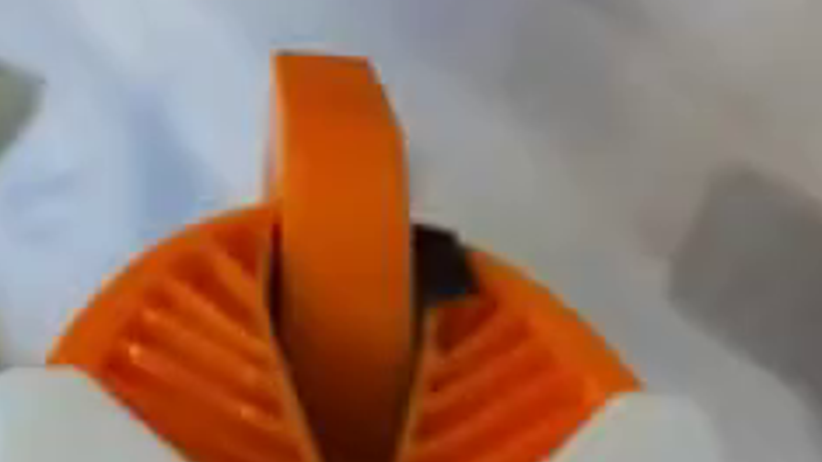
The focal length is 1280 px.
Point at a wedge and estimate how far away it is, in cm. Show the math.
Position in the image: (334, 264)
Edges: (278, 270), (414, 263)
Size in pixels = sqrt((414 - 278)^2 + (270 - 263)^2) = 136 px
Physical size: about 1.9 cm
Depth = focal length * physical size / size in pixels = 1280 * 1.9 / 136 = 17.9 cm
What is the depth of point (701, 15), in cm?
35.3
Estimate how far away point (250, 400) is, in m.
0.163
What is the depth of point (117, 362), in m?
0.166
